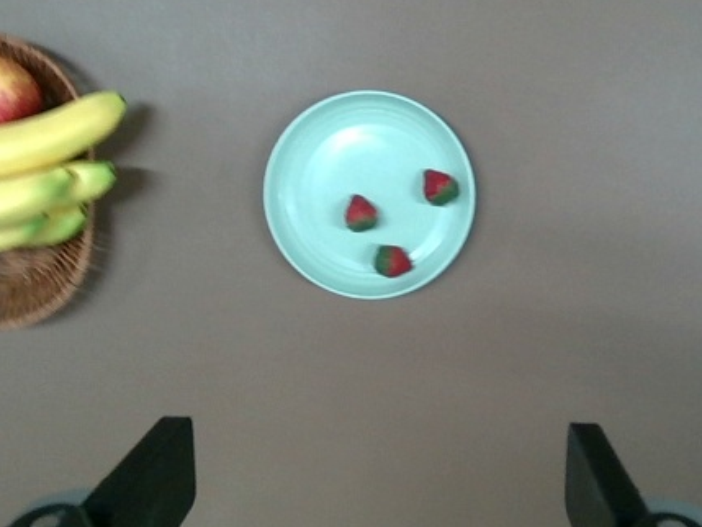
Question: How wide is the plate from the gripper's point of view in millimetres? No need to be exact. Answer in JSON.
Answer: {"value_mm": 203}

